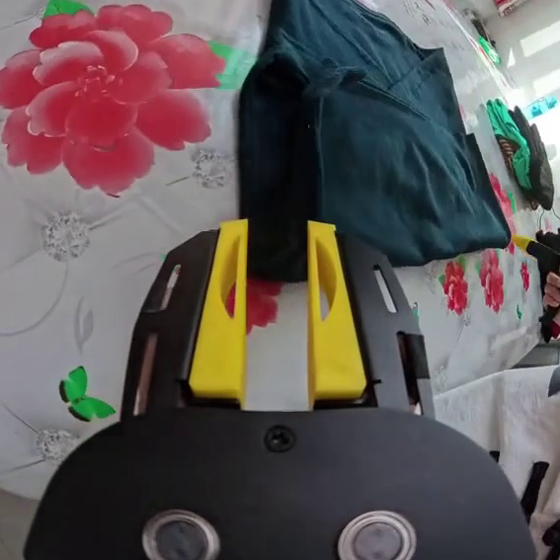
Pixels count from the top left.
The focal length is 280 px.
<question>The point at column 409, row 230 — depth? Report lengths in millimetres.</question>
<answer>294mm</answer>
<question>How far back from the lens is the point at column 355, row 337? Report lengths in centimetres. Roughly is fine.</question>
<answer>8cm</answer>
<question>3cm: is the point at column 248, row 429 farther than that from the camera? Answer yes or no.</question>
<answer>Yes</answer>
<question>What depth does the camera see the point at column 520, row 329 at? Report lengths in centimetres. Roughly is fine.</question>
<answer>51cm</answer>
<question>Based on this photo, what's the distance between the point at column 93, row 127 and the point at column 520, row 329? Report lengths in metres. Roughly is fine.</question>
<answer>0.83m</answer>
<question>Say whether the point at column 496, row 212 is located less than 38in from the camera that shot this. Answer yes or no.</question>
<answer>Yes</answer>
